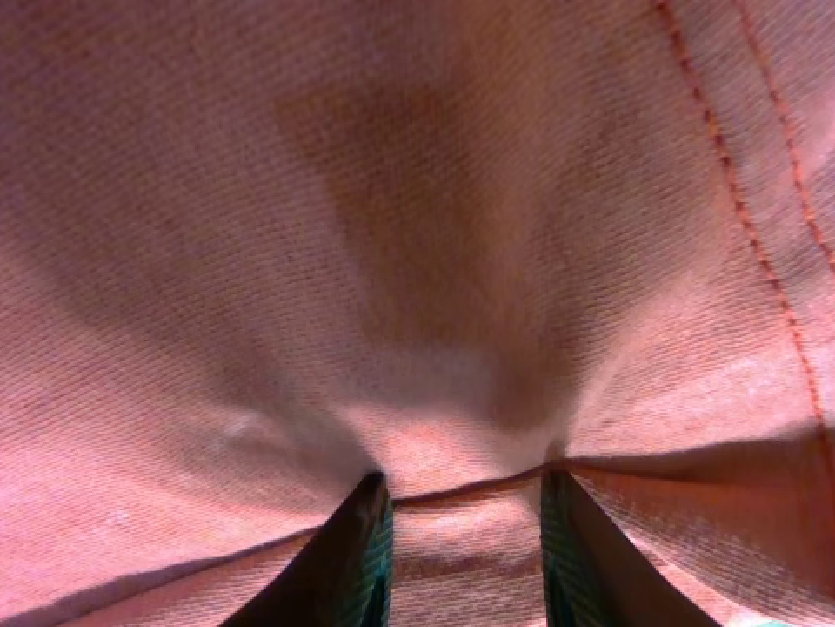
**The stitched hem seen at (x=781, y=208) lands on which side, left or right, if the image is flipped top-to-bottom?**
Right

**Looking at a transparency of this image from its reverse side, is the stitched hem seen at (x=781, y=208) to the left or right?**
Left

